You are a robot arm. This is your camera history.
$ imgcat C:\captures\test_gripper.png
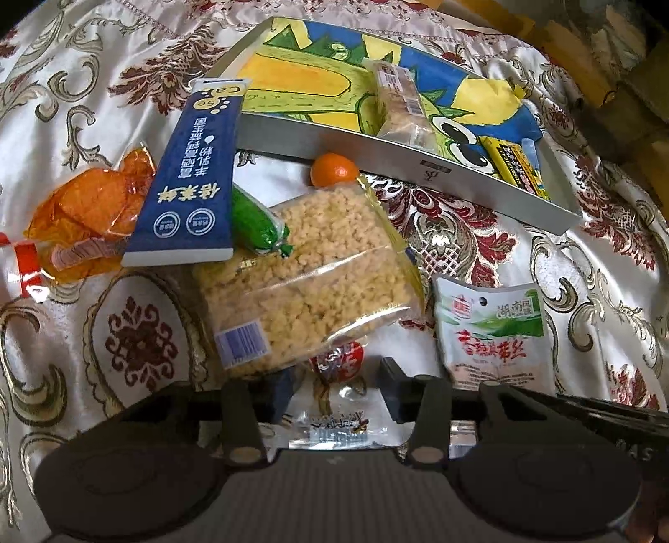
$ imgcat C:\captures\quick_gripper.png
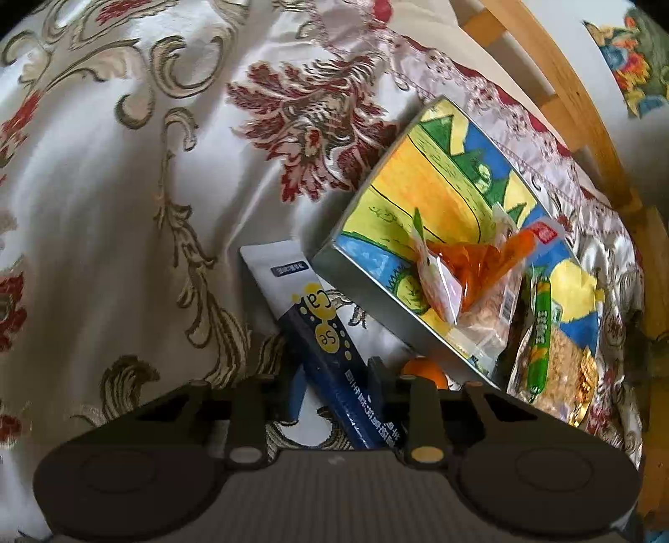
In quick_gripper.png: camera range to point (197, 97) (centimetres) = 15
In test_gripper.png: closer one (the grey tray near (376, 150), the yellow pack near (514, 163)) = grey tray
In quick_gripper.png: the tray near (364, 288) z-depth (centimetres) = 17
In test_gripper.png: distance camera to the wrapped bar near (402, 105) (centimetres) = 22
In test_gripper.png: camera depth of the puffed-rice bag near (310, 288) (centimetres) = 13
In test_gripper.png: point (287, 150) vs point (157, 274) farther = point (287, 150)
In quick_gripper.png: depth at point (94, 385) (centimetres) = 9
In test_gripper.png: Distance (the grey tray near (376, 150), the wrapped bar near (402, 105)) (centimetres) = 7
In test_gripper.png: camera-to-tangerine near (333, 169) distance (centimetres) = 19
